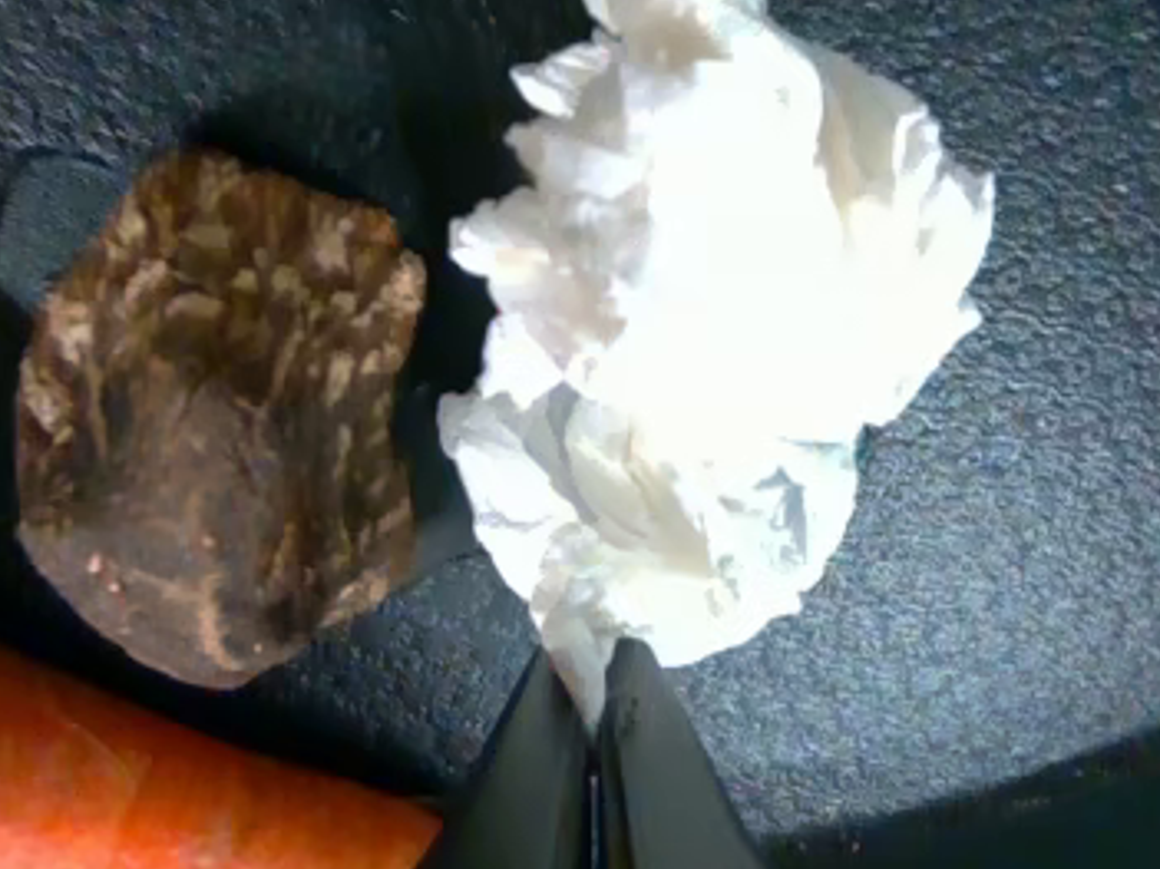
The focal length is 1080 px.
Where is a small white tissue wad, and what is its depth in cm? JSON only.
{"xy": [728, 259], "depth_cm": 8.2}
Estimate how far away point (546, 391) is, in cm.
9.0
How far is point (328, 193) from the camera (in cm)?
9.3
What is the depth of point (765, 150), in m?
0.080
